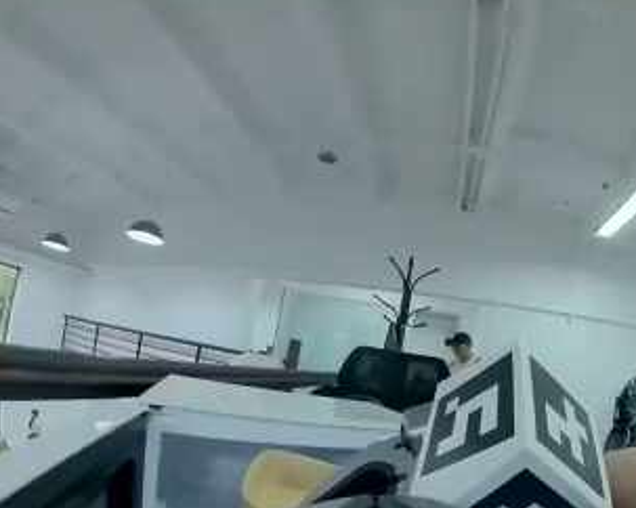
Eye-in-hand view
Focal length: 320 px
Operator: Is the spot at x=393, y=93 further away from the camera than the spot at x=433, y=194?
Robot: No
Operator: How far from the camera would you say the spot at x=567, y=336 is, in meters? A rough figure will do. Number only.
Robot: 3.2
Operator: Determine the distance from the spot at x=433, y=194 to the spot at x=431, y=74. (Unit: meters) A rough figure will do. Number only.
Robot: 2.0
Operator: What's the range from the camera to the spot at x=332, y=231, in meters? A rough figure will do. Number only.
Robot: 4.8
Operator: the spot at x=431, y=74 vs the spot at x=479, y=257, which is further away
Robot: spot at x=479, y=257
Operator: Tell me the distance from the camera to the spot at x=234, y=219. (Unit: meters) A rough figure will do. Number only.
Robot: 5.5
